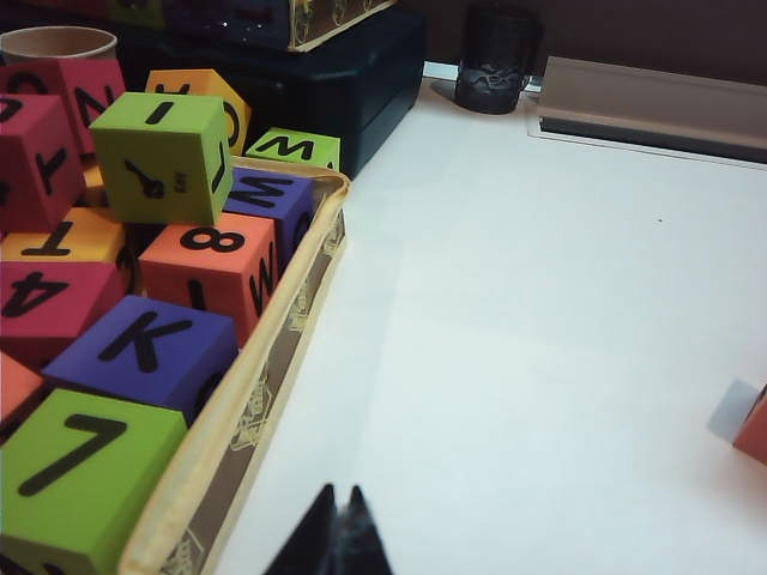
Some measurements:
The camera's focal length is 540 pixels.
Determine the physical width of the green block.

0.068 metres

